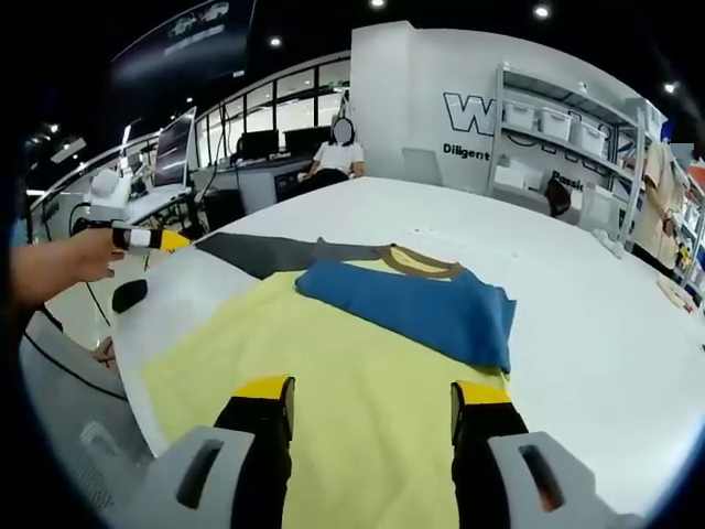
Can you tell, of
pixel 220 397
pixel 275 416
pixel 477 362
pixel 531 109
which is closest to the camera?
pixel 275 416

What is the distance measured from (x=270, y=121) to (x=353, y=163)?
278.7 cm

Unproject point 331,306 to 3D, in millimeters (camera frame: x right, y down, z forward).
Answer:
(-45, 39, 290)

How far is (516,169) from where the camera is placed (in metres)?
1.59

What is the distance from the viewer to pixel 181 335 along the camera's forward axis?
0.751 feet

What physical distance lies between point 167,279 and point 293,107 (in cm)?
411.4

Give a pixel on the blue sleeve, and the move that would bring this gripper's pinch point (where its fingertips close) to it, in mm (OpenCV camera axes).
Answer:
(413, 303), offset (48, -21, 162)

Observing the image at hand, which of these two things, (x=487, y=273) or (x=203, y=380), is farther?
(x=487, y=273)

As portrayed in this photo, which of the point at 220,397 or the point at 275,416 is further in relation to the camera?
the point at 220,397

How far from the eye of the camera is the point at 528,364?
20.5 cm

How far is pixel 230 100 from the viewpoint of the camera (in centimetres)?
338.7

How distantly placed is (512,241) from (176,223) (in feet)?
14.03

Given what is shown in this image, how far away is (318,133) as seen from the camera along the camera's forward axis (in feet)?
9.50

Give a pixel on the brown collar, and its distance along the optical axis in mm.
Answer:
(419, 261), 379 mm

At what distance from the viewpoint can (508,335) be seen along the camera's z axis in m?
0.24

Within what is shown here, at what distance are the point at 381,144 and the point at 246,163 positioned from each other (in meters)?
1.57

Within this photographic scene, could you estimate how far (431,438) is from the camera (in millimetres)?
152

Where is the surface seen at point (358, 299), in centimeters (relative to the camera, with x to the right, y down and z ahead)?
(-1.1, 2.9, 29.8)

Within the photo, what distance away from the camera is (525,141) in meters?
1.71
